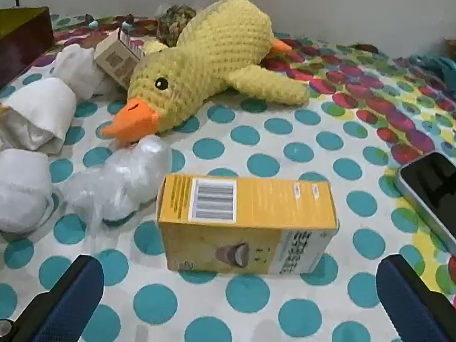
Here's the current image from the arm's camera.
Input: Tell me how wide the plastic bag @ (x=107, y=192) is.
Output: About 3.5cm.
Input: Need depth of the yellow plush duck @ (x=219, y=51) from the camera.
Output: About 26.3cm.
